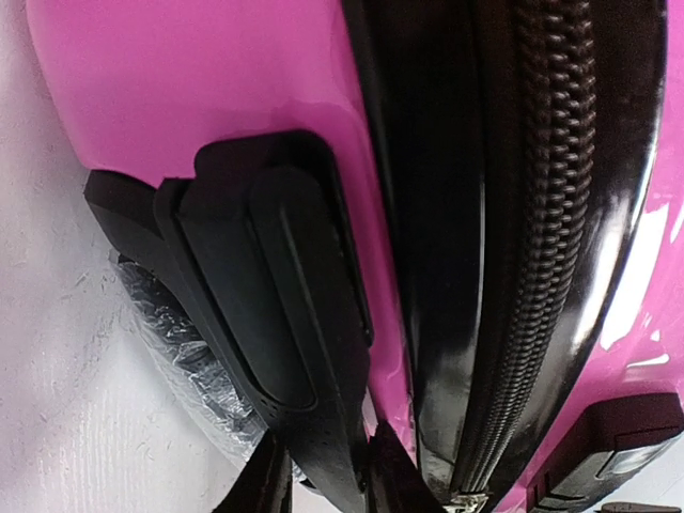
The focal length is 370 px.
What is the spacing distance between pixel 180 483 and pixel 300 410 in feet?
0.41

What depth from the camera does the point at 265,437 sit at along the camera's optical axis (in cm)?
8.0

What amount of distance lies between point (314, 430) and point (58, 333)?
0.284 ft

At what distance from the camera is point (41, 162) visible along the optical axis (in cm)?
8.3

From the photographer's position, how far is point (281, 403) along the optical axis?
6.1 centimetres

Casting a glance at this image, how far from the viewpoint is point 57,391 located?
0.287ft

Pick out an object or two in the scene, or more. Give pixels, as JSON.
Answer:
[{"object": "black wheel housing", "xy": [267, 310]}, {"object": "plastic-wrapped wheel", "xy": [182, 342]}, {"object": "zipper band", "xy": [540, 214]}]

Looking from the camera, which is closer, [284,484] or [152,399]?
[284,484]

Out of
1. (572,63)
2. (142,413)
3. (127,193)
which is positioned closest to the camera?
(572,63)

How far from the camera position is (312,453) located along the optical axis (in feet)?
0.24

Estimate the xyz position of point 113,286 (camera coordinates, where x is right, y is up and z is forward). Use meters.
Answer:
(-0.077, -0.013, 0.113)

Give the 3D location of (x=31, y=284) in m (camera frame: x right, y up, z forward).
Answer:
(-0.089, -0.010, 0.082)

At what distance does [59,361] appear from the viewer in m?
0.09

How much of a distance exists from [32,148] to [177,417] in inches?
4.81

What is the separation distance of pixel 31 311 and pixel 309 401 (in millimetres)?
88

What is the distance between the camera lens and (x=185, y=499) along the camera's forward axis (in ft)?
0.45

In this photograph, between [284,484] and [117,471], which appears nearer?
[284,484]

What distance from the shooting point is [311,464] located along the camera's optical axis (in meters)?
0.08
